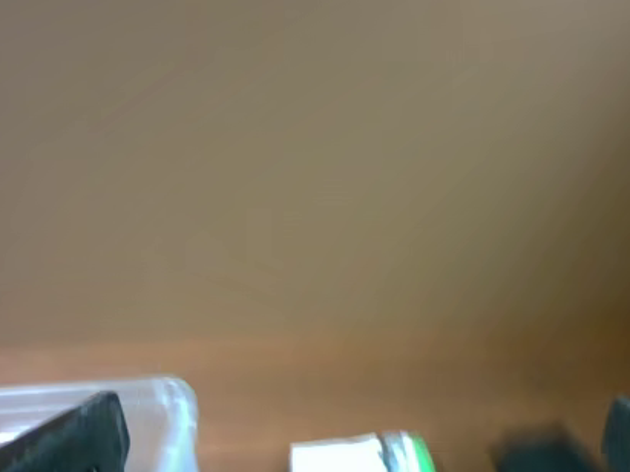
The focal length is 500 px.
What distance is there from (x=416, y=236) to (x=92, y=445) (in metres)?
0.524

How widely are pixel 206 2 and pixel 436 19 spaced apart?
20.7cm

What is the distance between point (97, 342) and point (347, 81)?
47.6 centimetres

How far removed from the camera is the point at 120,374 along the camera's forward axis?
663 millimetres

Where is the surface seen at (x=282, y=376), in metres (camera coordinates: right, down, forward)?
(-0.038, 0.175, 0.628)

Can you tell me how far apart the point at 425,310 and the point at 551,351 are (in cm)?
17.1

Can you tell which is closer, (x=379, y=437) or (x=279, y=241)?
(x=379, y=437)

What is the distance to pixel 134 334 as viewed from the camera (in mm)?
684

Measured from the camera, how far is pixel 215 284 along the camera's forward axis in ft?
2.082

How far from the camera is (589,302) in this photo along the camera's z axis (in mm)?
629

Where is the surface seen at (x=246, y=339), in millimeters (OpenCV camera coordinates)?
(-89, 138, 680)

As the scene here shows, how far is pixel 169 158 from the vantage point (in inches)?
21.50

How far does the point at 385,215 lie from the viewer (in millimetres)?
572

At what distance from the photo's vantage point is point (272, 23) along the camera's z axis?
0.462 m

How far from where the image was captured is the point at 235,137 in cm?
52.9

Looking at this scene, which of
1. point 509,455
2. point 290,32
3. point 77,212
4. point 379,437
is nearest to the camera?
point 509,455

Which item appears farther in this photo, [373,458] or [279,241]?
[279,241]

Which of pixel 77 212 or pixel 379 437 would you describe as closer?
pixel 379 437

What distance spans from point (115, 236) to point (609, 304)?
63.3 centimetres

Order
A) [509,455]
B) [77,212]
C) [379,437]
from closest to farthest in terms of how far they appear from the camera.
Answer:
[509,455] < [379,437] < [77,212]

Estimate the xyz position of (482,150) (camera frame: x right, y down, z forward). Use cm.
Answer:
(18.2, -9.3, 52.4)

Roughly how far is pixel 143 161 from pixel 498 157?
0.382m

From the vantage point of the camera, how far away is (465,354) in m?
0.625
